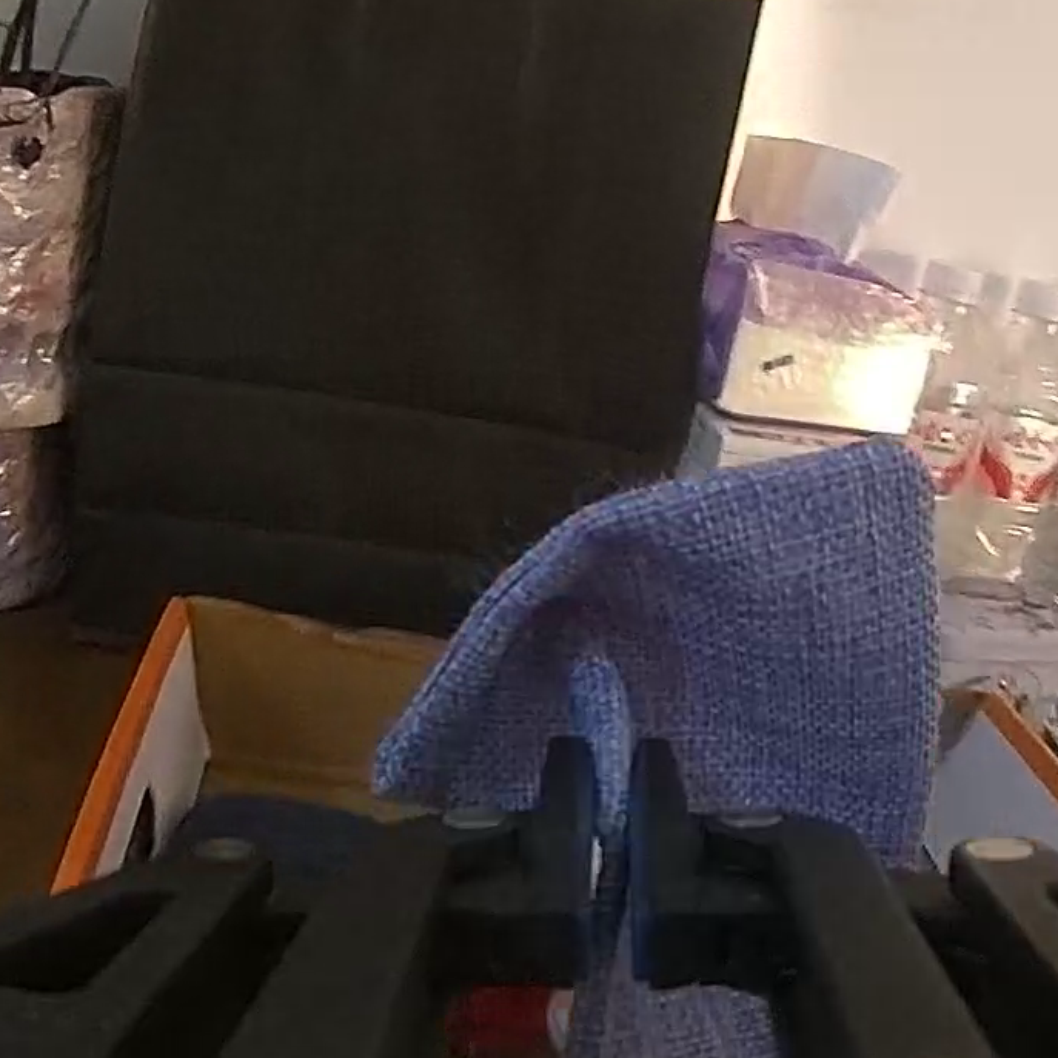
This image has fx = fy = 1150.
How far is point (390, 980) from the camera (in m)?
0.07
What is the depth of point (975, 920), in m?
0.09
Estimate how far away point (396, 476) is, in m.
0.49
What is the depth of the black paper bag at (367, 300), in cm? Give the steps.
Real span ≈ 26.2 cm
Edges: (89, 256), (699, 354)
Span in the image = sqrt((699 - 89)^2 + (354 - 256)^2) = 618 px
Depth = focal length * real span / span in the image = 1150 * 26.2 / 618 = 48.8 cm
